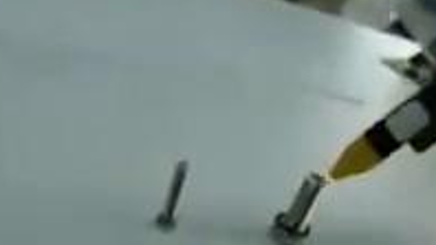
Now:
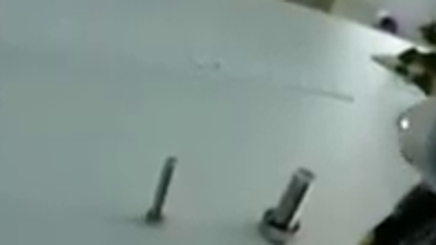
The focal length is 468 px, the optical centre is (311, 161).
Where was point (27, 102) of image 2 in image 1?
[37, 106]
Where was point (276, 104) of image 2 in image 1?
[286, 108]
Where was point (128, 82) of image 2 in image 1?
[139, 86]
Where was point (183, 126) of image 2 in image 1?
[194, 130]
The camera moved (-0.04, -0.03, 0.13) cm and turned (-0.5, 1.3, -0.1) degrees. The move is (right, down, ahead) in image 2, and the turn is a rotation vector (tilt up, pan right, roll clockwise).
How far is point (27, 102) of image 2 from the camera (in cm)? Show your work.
In image 1: (37, 106)
Lens distortion: too large to triangulate
Estimated depth ~ 40.8 cm
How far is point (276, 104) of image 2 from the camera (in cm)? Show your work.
In image 1: (286, 108)
Lens distortion: small
Corrected for the turn = (286, 108) rotated by (0.5, -1.3, 0.1) degrees = (275, 104)
Shift in x = 275 - 276 = -1 px, too small to triangulate
Estimated depth ~ 65.7 cm
